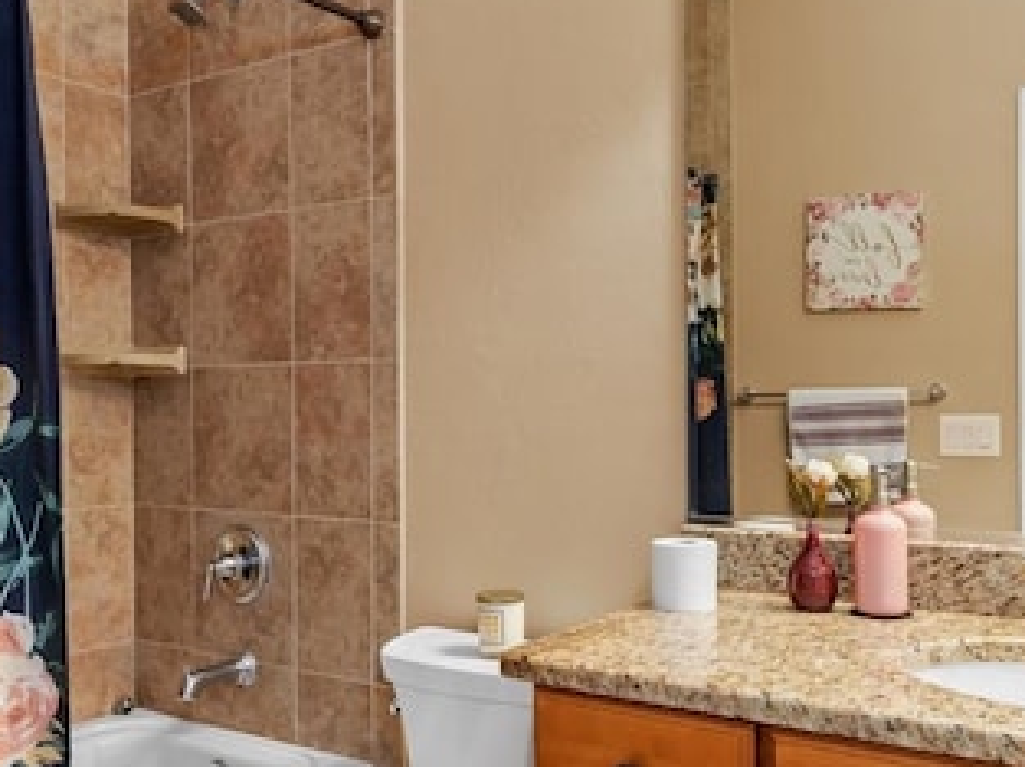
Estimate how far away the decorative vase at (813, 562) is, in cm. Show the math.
Edges: (813, 523), (813, 613)
Actual span ≈ 13.1 cm
Span in pixels = 613 - 523 = 90 px
Focal length ≈ 1060 px
Depth = focal length × actual span / span in pixels = 1060 × 13.1 / 90 = 154.3 cm
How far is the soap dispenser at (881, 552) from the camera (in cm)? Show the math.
Edges: (873, 466), (876, 619)
Actual span ≈ 21.6 cm
Span in pixels = √((876 - 873)² + (619 - 466)²) = 153 px
Depth = focal length × actual span / span in pixels = 1060 × 21.6 / 153 = 149.6 cm
